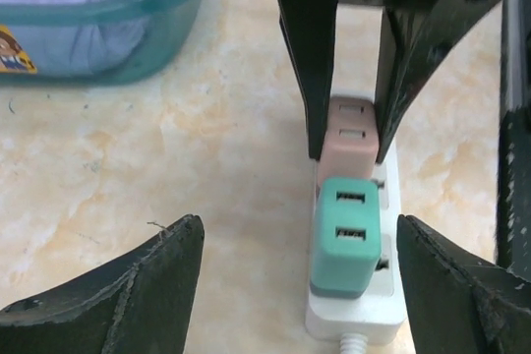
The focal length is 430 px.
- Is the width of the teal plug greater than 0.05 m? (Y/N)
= N
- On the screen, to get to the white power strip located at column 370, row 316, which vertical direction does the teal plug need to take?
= down
